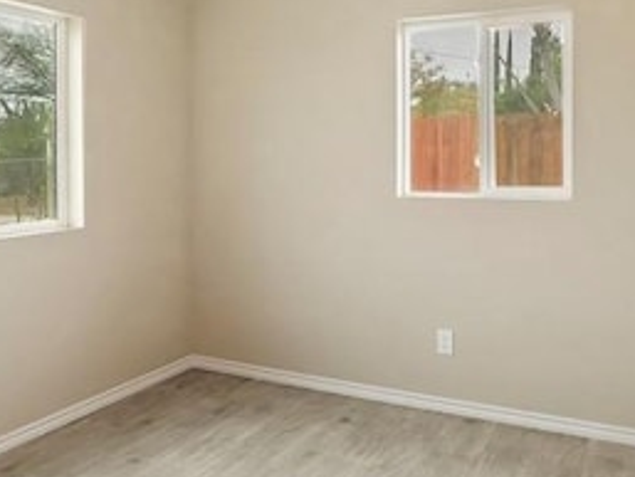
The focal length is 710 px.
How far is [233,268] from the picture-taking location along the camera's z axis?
438cm

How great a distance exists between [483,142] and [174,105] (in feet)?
6.04

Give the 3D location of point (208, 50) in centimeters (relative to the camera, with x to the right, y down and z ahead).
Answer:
(-68, -117, 427)

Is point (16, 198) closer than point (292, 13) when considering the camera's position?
Yes

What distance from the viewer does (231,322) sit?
14.6 feet

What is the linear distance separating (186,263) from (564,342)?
87.5 inches

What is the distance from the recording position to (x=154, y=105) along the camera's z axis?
13.4ft

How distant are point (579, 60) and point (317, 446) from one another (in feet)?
7.20

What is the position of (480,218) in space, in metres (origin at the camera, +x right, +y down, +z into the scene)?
(0.83, -0.12, 3.70)

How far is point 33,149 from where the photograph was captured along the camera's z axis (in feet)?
11.4

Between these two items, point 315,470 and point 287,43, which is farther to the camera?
point 287,43

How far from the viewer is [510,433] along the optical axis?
3.61 m

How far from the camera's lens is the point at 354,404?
157 inches

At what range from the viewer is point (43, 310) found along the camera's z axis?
3.43 metres

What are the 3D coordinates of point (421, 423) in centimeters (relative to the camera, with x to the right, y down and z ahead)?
(51, 90, 372)

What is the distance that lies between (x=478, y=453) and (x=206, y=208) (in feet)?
6.88

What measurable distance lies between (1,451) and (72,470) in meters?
0.41

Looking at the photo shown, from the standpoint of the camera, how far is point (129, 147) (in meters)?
3.92

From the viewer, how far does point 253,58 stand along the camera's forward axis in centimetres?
415

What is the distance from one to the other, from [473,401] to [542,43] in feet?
6.09

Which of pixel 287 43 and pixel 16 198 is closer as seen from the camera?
pixel 16 198
